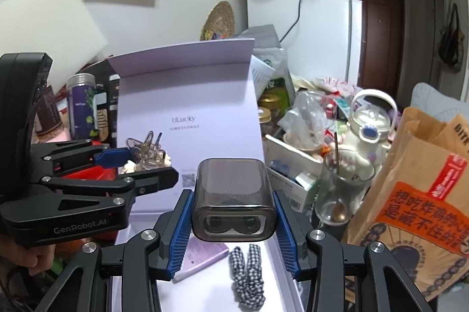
Question: Suppose a robot labels objects in order along a horizontal pass, and the white kettle-shaped bottle at column 369, row 125 gets an earlier label than the lavender card at column 200, row 258. Did it start at the left or right?
Answer: right

Question: For a person standing where the camera is and facing the same way, which hand, right or left, is farther from the white kettle-shaped bottle at column 369, row 125?
Answer: left

Question: Tearing strips off a print of this image starting at its top, which of the lavender card at column 200, row 258 or the white kettle-shaped bottle at column 369, row 125 is torn away first?
Answer: the white kettle-shaped bottle

